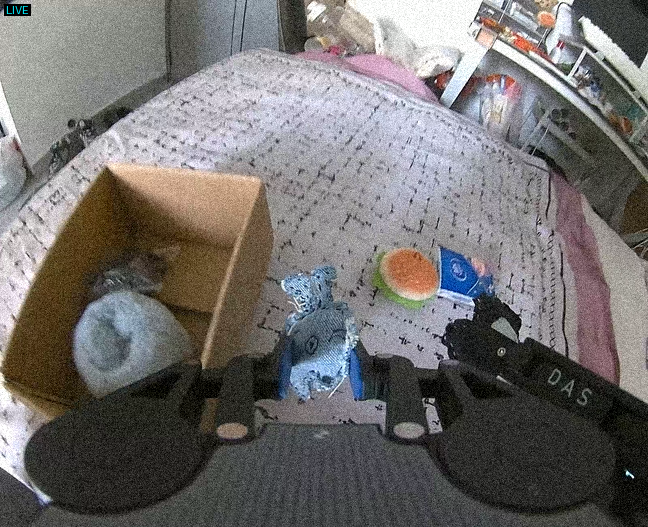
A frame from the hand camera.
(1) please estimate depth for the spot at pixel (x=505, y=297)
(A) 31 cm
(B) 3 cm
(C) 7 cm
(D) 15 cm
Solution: (A) 31 cm
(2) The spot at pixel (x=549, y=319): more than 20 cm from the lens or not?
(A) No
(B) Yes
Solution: (B) Yes
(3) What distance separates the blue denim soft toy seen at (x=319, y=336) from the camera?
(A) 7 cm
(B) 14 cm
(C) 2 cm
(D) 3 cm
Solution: (B) 14 cm
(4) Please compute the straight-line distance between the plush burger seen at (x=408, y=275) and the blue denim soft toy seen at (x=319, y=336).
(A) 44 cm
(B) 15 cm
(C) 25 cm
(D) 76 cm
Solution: (B) 15 cm
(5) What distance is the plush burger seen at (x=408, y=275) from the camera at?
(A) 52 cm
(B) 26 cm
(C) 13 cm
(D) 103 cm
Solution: (B) 26 cm
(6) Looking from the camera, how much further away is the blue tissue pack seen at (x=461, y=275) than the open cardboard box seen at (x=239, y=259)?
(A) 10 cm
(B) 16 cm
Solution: (A) 10 cm
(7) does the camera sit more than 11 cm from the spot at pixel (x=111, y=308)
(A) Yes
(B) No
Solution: (A) Yes
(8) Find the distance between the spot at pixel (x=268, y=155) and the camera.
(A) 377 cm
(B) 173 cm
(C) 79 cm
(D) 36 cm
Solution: (D) 36 cm
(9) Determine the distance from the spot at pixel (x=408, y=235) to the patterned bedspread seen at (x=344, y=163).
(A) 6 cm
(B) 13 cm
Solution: (B) 13 cm
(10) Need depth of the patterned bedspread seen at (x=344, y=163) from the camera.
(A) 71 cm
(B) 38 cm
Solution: (B) 38 cm
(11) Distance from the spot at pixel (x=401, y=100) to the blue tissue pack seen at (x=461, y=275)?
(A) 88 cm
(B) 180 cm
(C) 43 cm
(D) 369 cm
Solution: (C) 43 cm
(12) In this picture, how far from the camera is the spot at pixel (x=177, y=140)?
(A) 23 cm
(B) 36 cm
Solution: (B) 36 cm
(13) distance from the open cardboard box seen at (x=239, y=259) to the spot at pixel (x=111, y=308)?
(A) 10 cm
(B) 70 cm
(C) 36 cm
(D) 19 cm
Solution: (A) 10 cm
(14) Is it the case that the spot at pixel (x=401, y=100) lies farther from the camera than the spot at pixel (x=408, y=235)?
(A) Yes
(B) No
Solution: (A) Yes
